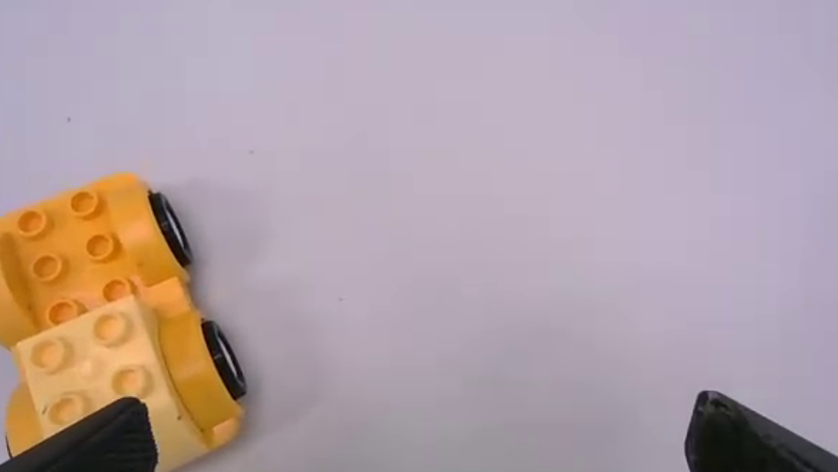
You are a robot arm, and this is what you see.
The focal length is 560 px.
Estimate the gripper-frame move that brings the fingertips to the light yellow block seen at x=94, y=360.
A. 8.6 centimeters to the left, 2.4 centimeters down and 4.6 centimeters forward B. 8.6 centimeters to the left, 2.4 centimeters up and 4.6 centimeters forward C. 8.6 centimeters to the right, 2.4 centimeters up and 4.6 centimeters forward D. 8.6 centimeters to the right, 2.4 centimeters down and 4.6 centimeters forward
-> A. 8.6 centimeters to the left, 2.4 centimeters down and 4.6 centimeters forward
